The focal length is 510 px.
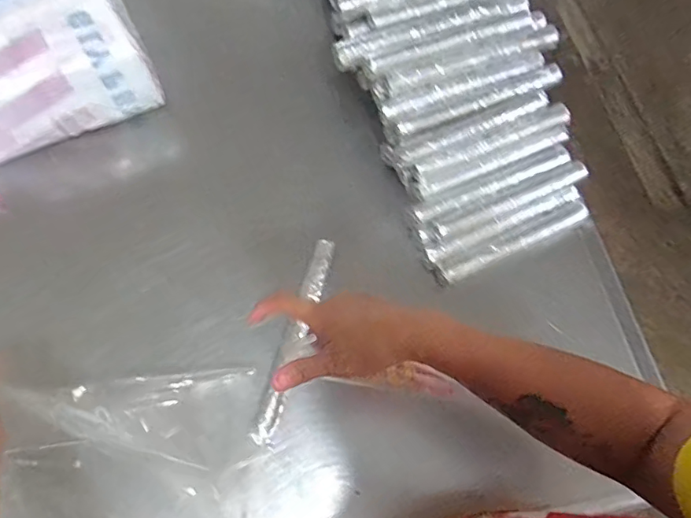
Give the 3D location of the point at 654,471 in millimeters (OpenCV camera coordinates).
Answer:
(222, 153, 367)

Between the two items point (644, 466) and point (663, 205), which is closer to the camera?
point (644, 466)

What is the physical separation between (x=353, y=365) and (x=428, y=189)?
0.284 m

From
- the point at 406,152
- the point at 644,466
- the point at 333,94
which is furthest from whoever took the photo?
the point at 333,94

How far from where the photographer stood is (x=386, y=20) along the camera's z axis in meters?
0.620

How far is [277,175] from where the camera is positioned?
0.694 m

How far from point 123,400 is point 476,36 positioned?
0.566 metres

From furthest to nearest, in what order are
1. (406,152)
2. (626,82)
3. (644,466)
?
(626,82), (406,152), (644,466)

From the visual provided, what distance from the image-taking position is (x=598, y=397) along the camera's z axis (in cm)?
38.3

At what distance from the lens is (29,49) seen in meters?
0.603

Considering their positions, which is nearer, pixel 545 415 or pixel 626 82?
pixel 545 415

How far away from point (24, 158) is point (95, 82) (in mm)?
151

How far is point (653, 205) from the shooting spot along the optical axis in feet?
5.853

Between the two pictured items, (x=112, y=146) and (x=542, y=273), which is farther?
(x=112, y=146)

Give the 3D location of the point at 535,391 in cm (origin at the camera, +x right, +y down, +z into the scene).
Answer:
(14.6, 10.2, 39.2)

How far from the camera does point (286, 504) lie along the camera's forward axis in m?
0.539

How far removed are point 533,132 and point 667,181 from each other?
4.322 ft

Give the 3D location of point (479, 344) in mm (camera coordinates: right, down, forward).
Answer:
(107, 68, 407)

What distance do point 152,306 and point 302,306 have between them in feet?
0.916

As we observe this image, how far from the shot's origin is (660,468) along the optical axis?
36.3 centimetres

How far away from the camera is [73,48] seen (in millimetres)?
606

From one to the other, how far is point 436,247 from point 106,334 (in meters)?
0.409

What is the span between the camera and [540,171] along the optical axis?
64.5cm
